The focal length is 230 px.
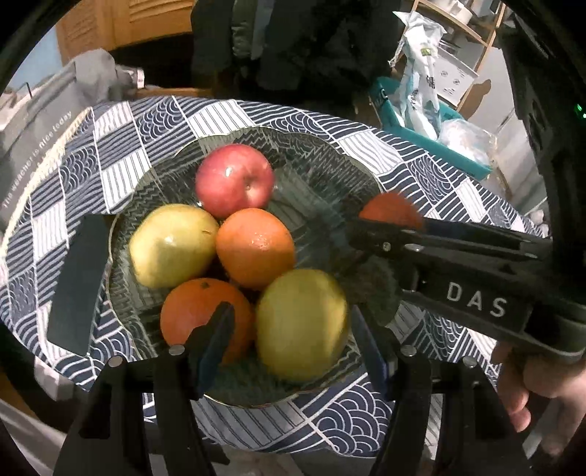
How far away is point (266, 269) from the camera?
0.15 meters

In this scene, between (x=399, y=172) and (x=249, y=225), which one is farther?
(x=399, y=172)

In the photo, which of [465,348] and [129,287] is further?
[465,348]

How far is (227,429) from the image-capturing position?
12.2 centimetres

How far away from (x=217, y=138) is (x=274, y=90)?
312 mm

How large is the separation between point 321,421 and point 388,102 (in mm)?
568

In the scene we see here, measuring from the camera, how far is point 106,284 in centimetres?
12.8

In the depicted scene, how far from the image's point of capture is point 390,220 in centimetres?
11.9

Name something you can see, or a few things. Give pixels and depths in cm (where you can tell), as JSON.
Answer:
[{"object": "dark flat slab", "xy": [79, 282]}, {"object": "red apple", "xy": [234, 179], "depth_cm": 17.0}, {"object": "yellow-green pear", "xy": [302, 324], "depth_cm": 10.9}, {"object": "glass bowl", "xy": [322, 183]}]

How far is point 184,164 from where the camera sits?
200 millimetres

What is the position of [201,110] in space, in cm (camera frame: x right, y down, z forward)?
(-12.6, -19.2, 25.6)

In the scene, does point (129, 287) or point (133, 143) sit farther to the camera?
point (133, 143)

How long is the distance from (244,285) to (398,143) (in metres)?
0.30

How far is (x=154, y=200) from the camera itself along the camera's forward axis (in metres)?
0.19

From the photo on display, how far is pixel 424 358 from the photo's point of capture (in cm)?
6.4

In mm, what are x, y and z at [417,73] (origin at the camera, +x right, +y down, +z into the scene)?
(280, -386, 325)

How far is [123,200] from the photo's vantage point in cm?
21.2

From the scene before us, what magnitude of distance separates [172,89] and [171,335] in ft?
2.58
